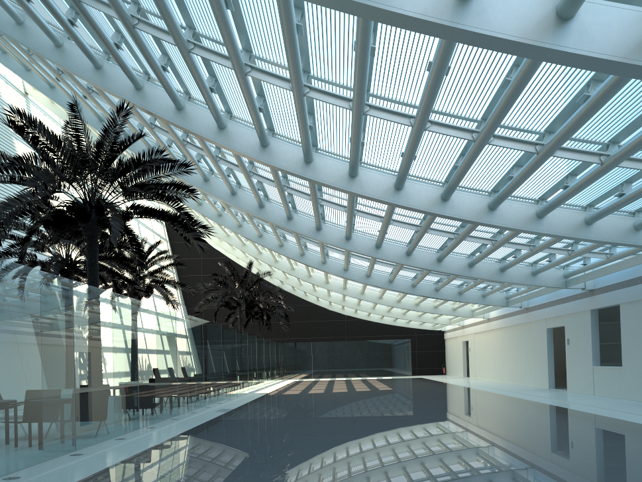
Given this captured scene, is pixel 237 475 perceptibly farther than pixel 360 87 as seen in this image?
No

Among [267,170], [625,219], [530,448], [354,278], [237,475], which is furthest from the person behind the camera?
[354,278]

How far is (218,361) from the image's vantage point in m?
19.3

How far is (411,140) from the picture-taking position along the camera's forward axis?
31.5 ft

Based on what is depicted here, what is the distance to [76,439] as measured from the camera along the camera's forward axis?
27.9 feet

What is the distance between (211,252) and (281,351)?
30.4ft

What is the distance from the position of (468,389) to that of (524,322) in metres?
3.72

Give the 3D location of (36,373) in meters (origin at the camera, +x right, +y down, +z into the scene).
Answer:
(-3.85, 1.77, 7.59)

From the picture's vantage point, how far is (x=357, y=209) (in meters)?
15.2

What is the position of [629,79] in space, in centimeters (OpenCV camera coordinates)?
(333, -170, 668)

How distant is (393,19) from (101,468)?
6267mm

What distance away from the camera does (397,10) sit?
19.7 ft

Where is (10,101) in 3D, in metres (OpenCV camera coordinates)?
(-12.31, -5.43, 24.20)

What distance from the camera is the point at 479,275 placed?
698 inches

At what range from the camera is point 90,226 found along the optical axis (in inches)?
494

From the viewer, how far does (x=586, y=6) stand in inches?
234

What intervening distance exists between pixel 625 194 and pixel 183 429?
926 centimetres

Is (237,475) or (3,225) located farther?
(3,225)

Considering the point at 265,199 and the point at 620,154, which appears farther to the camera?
the point at 265,199

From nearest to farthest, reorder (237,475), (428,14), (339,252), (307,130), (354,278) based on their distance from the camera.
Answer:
(428,14), (237,475), (307,130), (339,252), (354,278)

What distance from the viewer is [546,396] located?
56.9 ft

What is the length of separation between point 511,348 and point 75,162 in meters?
20.4

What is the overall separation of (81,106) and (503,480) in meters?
17.7
